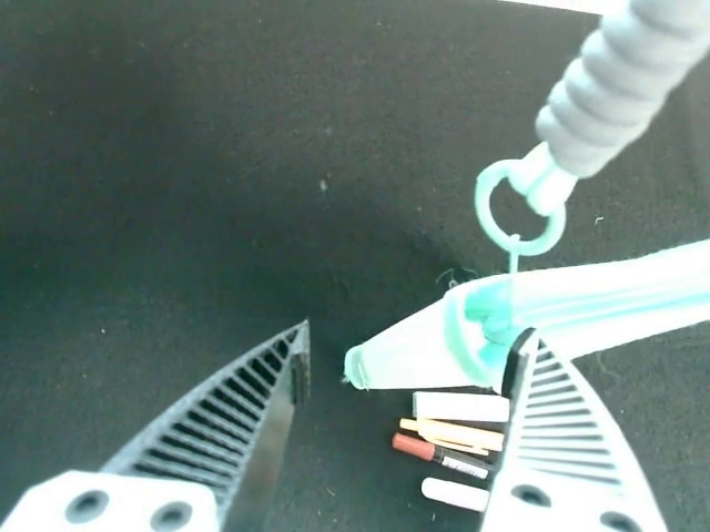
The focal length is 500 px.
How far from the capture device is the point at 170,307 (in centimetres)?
30.7

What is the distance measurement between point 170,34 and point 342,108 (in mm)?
126

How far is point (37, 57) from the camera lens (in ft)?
1.08

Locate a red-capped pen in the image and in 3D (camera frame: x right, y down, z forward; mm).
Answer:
(439, 454), at (58, 117, 304)

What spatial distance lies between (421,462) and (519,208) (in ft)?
0.58

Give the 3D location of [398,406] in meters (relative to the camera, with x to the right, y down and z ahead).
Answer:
(0.034, 0.090, 0.309)

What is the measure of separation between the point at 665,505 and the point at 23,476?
384 millimetres

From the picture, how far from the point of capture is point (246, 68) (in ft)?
1.12

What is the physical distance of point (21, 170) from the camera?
0.31 meters

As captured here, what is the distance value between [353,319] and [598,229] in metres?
0.18

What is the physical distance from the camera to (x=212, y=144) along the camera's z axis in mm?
330

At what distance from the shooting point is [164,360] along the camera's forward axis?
30.0 centimetres

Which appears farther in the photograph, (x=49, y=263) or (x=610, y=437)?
(x=49, y=263)

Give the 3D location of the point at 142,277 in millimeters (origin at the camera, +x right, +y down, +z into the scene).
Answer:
(-122, 11, 309)

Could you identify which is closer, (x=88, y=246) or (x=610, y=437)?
(x=610, y=437)

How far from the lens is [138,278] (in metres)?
0.31

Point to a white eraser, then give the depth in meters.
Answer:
[460,408], 0.307 meters

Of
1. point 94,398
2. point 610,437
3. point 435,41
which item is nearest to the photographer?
point 610,437

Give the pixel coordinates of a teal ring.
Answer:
(519, 207)

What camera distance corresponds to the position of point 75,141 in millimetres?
321

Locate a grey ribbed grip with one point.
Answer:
(621, 79)
